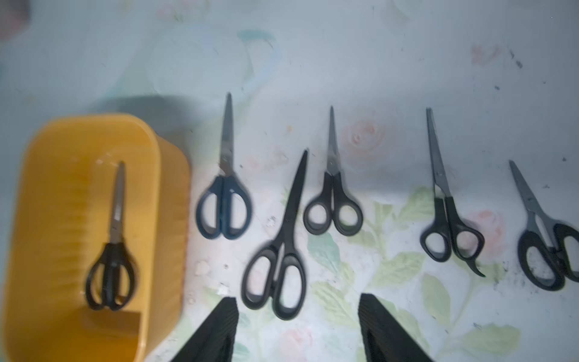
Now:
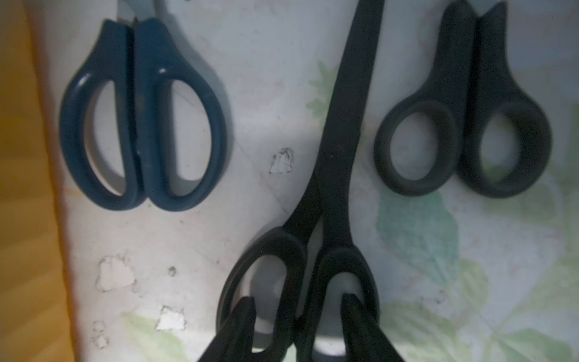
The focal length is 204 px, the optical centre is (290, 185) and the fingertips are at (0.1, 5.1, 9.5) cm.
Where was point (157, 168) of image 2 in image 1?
[227, 224]
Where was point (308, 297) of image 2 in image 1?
[278, 275]
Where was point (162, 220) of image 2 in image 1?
[225, 244]
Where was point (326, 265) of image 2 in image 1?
[285, 261]
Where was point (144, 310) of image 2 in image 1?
[212, 285]
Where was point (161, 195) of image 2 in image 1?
[227, 233]
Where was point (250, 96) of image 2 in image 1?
[260, 198]
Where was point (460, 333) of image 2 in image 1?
[345, 297]
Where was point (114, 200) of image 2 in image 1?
[209, 235]
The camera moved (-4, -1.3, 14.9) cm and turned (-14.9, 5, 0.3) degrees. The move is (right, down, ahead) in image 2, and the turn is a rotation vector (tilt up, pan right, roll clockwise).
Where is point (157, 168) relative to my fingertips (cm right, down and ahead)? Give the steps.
Same point in image 1: (227, 224)
Lens distortion: small
Corrected for the turn = (227, 224) rotated by (14.9, -5, -0.3) degrees = (208, 171)
Parallax in x = 208 - 157 = 51 px
Pixels from centre = 208 - 290 = -82 px
Depth = (focal length * move right - pixels from centre * move ahead) / parallax = (204 * (-4) - (-82) * 14.9) / 51 = (-816 - (-1221.8)) / 51 = 405.8 / 51 = 8.0 cm
Right of the camera = (x - centre x) * depth / focal length = (157 - 290) * 8.0 / 204 = -5.2 cm
Down from the camera = (y - centre y) * depth / focal length = (168 - 185) * 8.0 / 204 = -0.7 cm
Offset = (right, down, depth) - fingertips = (-5.2, -0.7, 8.0) - (0.1, 5.1, 9.5) = (-5.3, -5.8, -1.5) cm
Is that point where the fingertips would close? no
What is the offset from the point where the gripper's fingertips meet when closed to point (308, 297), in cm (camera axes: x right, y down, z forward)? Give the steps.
Same point in image 1: (278, 275)
Lens distortion: small, but non-square pixels can throw off triangulation
Depth ~ 9.1 cm
Right of the camera ~ 0.8 cm
Down from the camera ~ 4.6 cm
Offset = (right, down, depth) - fingertips = (0.8, 4.6, 9.1) - (0.1, 5.1, 9.5) = (0.7, -0.5, -0.4) cm
Is that point where the fingertips would close? yes
